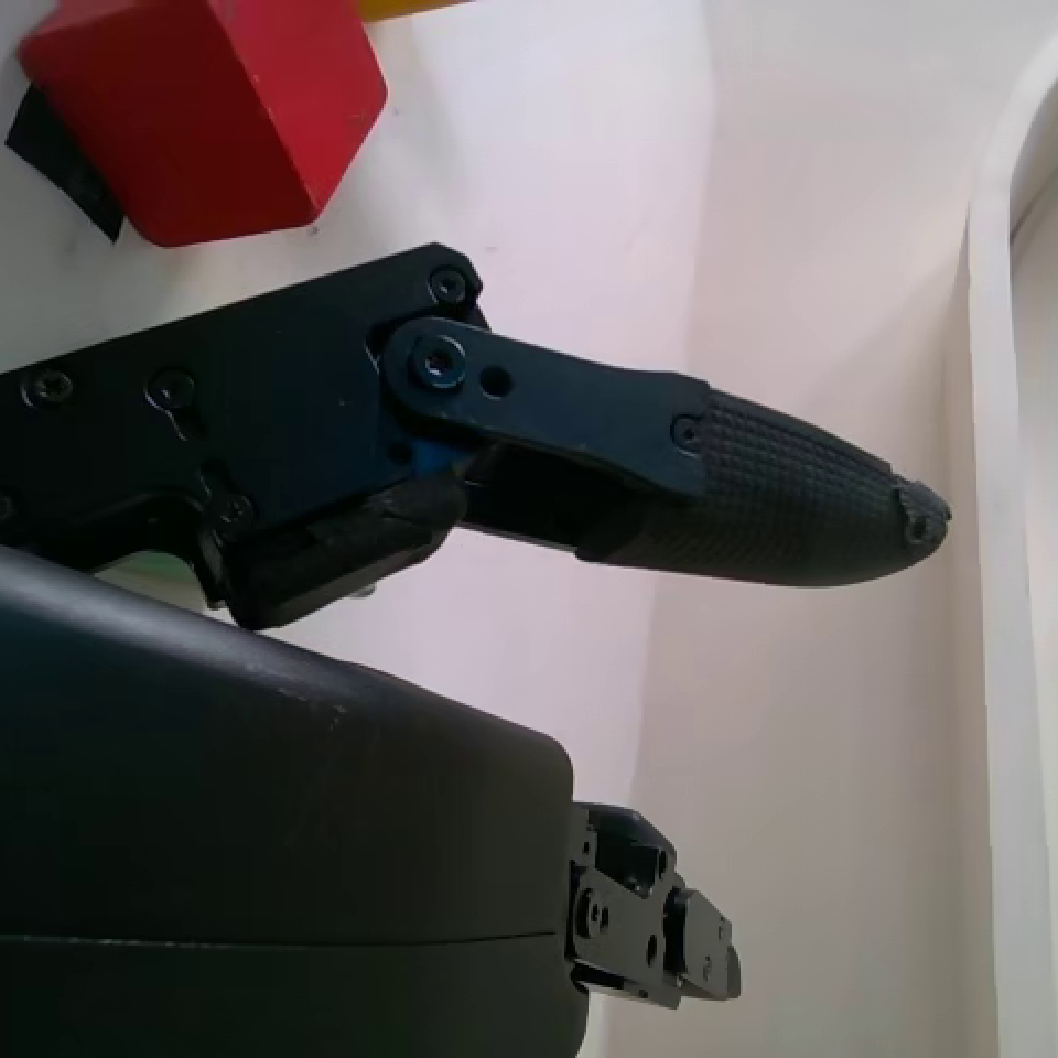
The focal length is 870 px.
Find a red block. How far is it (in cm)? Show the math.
Position in the image: (221, 115)
Edges: (67, 123), (371, 123)
Size in pixels = 371 - 67 = 304 px
True size ≈ 6.0 cm
Distance = focal length · true size / size in pixels = 870 · 6.0 / 304 = 17.2 cm
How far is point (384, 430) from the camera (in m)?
0.09
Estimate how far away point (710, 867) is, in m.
0.58
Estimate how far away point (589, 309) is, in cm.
49.6
